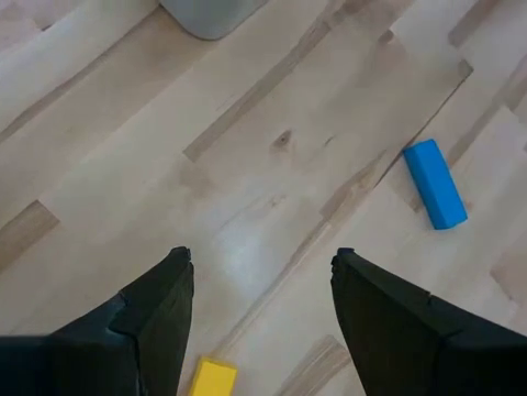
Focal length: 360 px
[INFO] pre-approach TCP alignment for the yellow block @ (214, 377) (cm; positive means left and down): (2.2, 13.7)
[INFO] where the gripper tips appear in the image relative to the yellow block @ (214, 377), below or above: above
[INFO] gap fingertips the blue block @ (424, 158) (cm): 24.8
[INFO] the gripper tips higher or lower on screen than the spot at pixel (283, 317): higher
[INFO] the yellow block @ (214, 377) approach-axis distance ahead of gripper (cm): 8.7
